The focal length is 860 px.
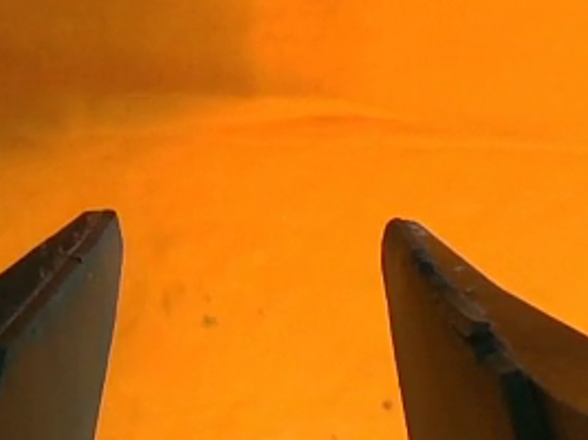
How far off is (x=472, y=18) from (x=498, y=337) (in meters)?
0.13

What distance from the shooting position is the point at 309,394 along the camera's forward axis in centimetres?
25.8

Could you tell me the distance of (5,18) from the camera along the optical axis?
5.64 inches

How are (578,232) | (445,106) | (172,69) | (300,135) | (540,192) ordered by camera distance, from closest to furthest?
(172,69) → (300,135) → (445,106) → (540,192) → (578,232)

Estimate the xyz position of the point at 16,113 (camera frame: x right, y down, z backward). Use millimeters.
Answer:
(-51, -20, -155)

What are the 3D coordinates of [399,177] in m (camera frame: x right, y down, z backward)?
(0.027, -0.012, -0.225)

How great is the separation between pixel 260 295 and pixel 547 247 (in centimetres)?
11.2

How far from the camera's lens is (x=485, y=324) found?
0.319 ft

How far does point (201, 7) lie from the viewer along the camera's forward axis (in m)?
0.16

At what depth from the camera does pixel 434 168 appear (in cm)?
23.1

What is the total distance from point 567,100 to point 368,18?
8.4 cm

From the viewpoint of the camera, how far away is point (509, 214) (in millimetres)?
263

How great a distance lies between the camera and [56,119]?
16.0cm

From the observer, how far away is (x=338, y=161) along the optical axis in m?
0.21

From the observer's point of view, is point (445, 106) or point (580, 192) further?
point (580, 192)

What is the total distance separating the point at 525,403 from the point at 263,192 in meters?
0.13

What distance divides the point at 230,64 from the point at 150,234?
42mm

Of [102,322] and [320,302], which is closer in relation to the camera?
[102,322]

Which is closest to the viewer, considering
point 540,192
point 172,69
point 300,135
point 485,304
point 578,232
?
point 485,304

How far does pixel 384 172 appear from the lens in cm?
22.1

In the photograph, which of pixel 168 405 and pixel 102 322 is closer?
pixel 102 322

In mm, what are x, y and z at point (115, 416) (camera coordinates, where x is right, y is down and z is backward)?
(-44, 48, -217)

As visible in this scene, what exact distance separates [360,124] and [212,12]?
0.177 ft
